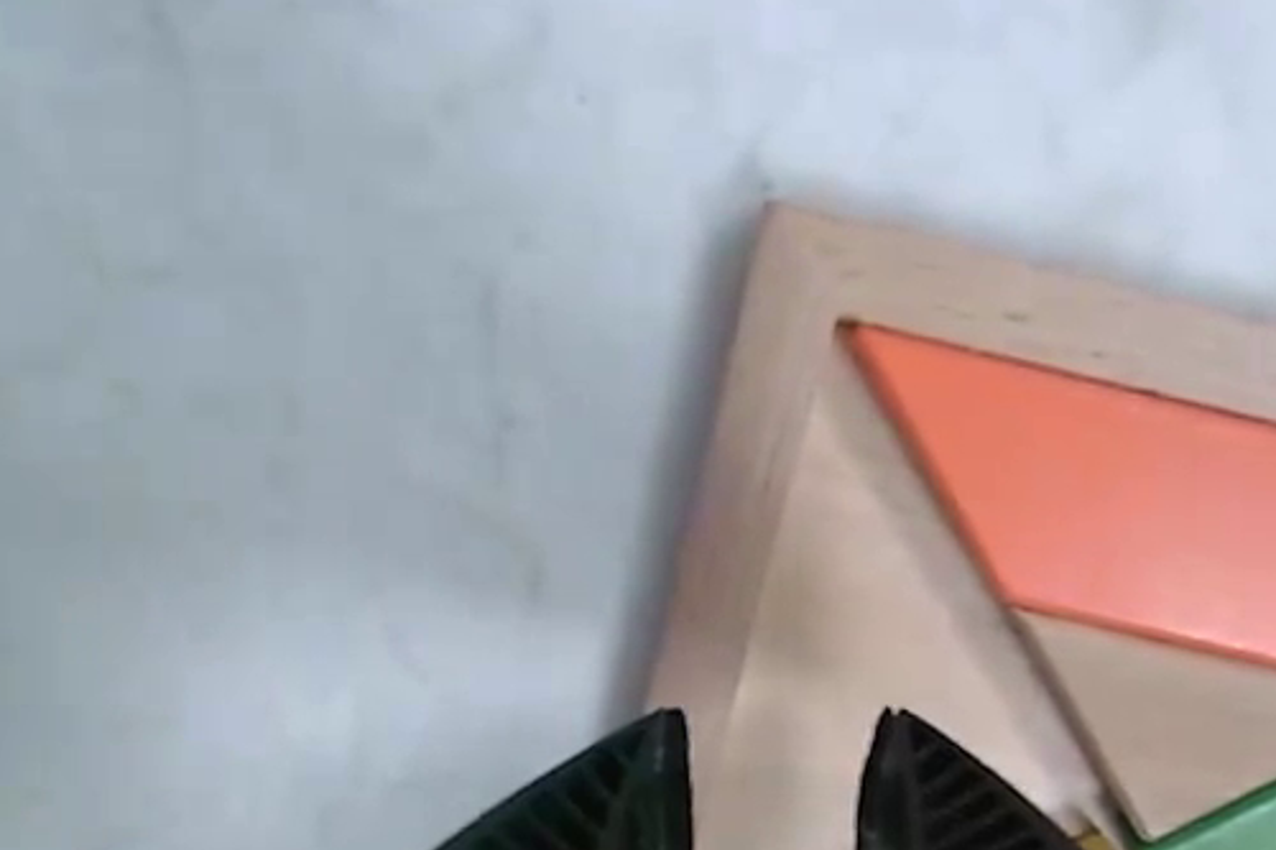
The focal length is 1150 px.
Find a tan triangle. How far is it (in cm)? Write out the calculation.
Position in the image: (1187, 728)
Edge pixels: (1178, 825), (1218, 656)
Span in pixels = √((1218 − 1178)² + (825 − 656)²) = 174 px
Real span ≈ 2.0 cm
Distance from the camera = focal length × real span / span in pixels = 1150 × 2.0 / 174 = 13.2 cm
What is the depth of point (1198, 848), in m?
0.130
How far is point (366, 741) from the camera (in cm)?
14.2
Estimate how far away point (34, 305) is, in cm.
12.7
